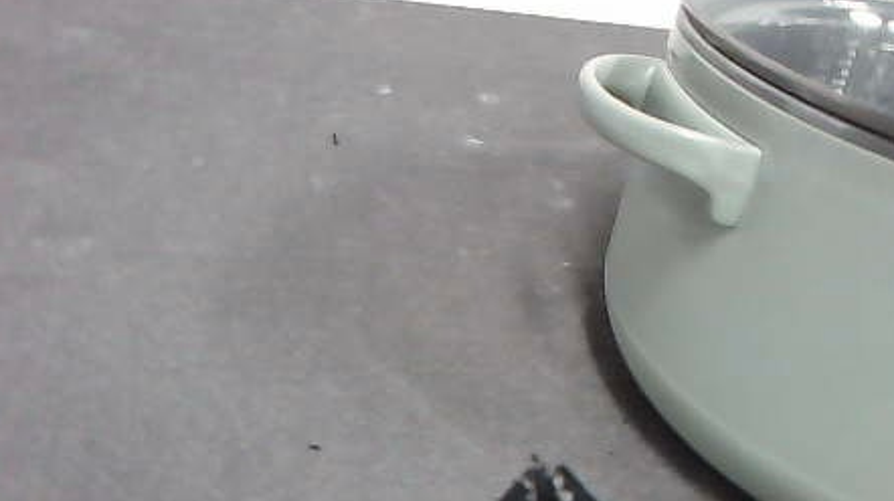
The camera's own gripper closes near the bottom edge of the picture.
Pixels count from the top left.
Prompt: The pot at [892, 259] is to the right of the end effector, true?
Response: yes

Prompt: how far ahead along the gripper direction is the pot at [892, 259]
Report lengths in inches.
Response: about 4.2in

